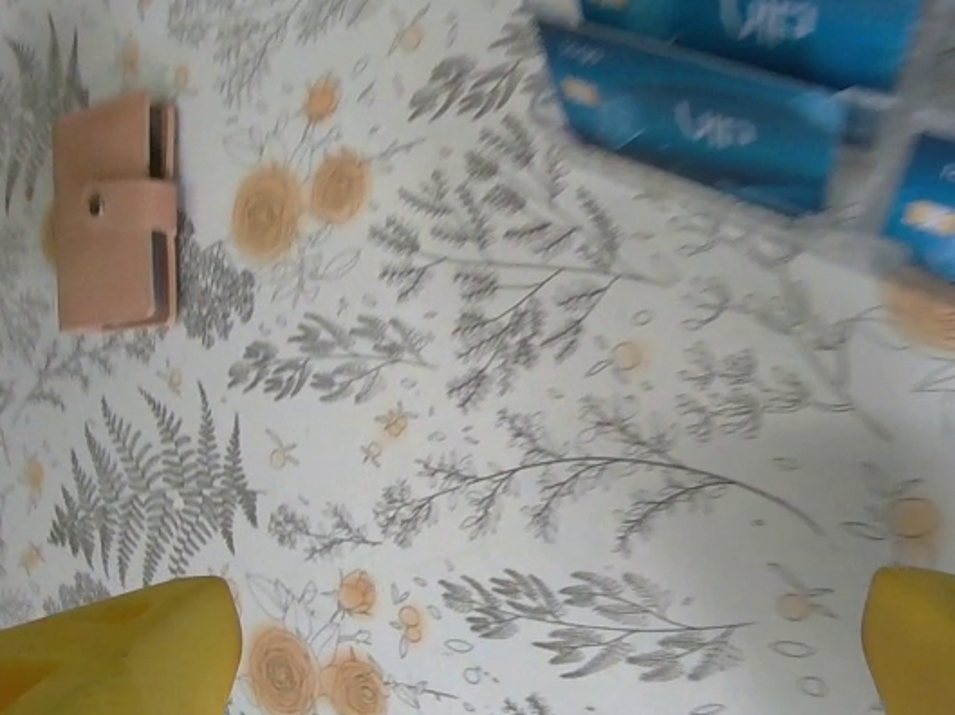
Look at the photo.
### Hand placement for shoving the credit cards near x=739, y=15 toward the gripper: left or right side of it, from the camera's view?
Right

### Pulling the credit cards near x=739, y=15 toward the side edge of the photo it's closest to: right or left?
Right

